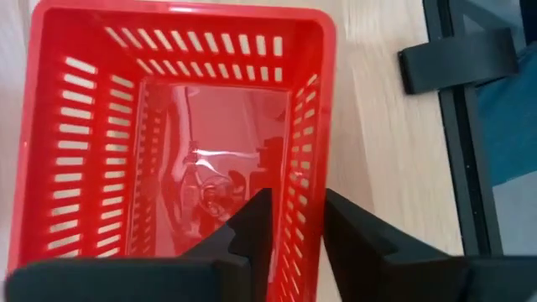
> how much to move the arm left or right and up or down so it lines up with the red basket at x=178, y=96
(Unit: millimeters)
left: 63, up: 33
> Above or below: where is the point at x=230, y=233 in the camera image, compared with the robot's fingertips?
Below.
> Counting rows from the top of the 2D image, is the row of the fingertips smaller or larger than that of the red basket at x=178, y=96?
Larger.
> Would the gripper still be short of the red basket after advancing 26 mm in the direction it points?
Yes.
